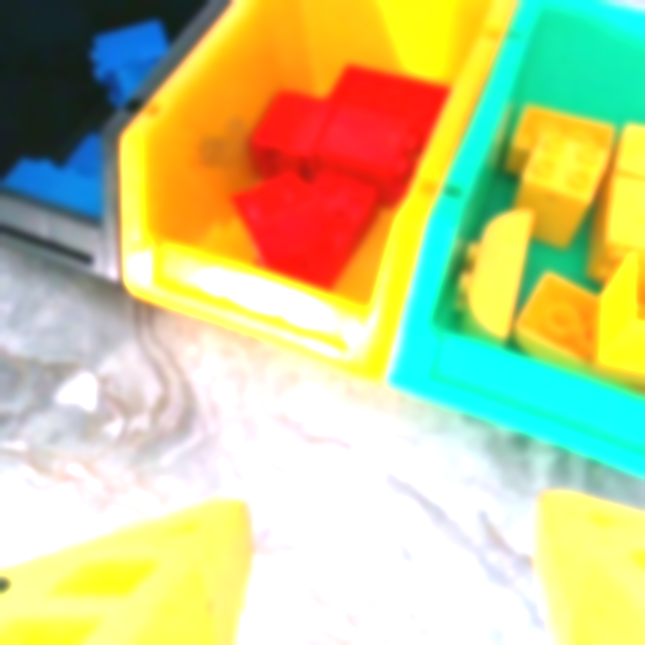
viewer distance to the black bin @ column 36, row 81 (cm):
27.7
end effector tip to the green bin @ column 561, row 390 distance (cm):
11.2
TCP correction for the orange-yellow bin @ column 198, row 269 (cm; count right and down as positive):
(-7.8, +0.0)
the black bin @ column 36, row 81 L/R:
left
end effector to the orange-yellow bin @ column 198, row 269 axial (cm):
13.5
